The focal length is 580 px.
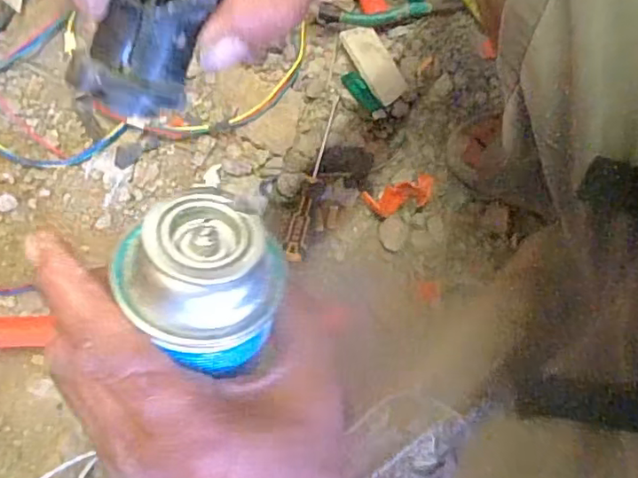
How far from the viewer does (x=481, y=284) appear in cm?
67.6

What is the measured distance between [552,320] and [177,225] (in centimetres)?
53.9

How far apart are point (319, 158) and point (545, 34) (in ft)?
1.368

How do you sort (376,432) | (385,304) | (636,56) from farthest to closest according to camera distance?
(385,304), (376,432), (636,56)

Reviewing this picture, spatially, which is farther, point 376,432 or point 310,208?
point 310,208

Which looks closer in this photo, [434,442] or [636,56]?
[636,56]

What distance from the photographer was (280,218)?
0.712m

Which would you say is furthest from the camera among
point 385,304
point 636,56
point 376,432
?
point 385,304

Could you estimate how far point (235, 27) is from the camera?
189 millimetres

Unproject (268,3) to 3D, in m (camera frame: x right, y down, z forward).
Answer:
(-0.017, -0.077, 0.189)

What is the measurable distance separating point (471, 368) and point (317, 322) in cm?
17.7

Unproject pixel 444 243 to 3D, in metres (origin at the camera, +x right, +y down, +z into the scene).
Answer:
(0.152, 0.005, 0.703)

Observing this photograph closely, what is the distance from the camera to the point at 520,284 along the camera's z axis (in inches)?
26.24

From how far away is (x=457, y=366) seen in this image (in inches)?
25.01

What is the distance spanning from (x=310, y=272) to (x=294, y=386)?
0.457 metres

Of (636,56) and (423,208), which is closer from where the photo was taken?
(636,56)

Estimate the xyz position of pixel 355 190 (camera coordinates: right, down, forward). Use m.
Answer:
(0.046, -0.062, 0.733)

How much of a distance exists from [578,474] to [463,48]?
21.90 inches

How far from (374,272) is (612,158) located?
348 millimetres

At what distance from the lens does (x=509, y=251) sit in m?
0.690

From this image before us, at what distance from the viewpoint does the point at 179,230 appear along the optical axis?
0.210 meters

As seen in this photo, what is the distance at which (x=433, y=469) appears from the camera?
62.1 centimetres

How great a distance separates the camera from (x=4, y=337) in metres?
0.620
